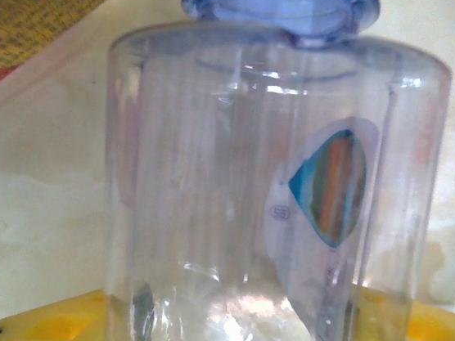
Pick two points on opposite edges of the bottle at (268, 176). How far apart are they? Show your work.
Physical span ≈ 10.0 cm
Endpoints: (107, 176), (432, 178)
Apparent span = √((432 - 107)² + (178 - 176)²) = 325 px
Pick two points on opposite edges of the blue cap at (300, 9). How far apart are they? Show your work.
Physical span ≈ 5.4 cm
Endpoints: (183, 9), (379, 9)
Apparent span = 379 - 183 = 196 px
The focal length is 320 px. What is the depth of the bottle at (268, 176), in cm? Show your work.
Distance from the camera = focal length · physical span / apparent span = 320 · 10.0 / 325 = 9.8 cm
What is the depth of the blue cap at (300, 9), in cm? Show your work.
Distance from the camera = focal length · physical span / apparent span = 320 · 5.4 / 196 = 8.8 cm
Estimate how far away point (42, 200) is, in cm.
9.3
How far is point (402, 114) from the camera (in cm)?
9.7
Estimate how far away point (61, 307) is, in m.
0.073
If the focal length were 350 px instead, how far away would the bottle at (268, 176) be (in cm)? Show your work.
Distance from the camera = focal length · physical span / apparent span = 350 · 10.0 / 325 = 10.8 cm
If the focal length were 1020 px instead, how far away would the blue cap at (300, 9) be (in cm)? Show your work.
Distance from the camera = focal length · physical span / apparent span = 1020 · 5.4 / 196 = 28.1 cm
